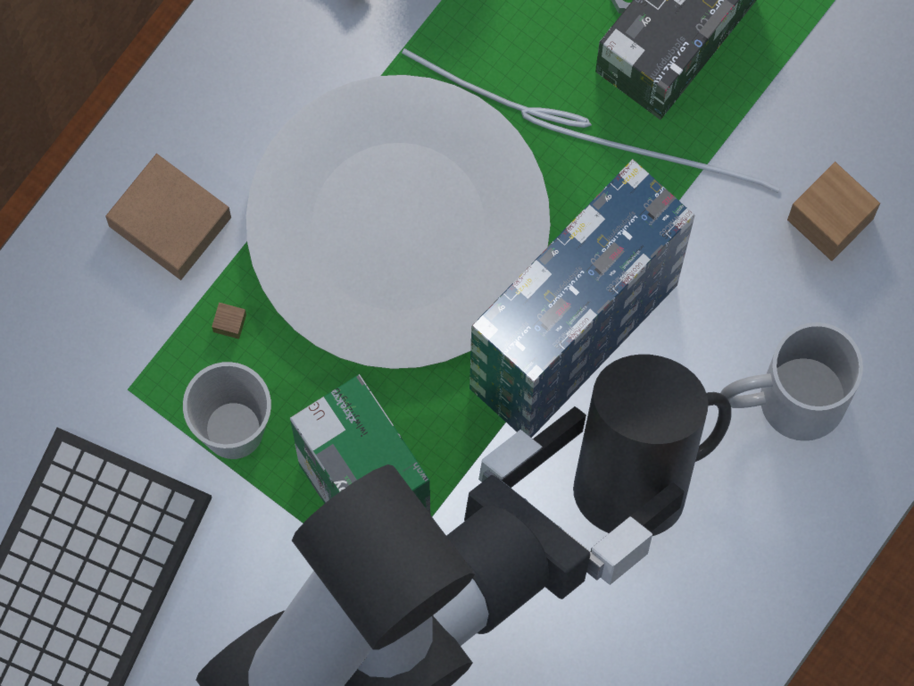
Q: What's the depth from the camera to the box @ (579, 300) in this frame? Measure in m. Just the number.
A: 2.60
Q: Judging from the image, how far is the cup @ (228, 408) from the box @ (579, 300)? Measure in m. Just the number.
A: 0.33
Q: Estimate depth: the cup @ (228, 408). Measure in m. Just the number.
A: 2.78
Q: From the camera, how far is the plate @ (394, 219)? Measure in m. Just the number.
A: 2.82
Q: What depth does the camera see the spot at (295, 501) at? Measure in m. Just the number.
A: 2.77
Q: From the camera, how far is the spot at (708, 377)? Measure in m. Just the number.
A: 2.80
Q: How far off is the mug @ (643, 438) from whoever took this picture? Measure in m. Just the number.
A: 2.63
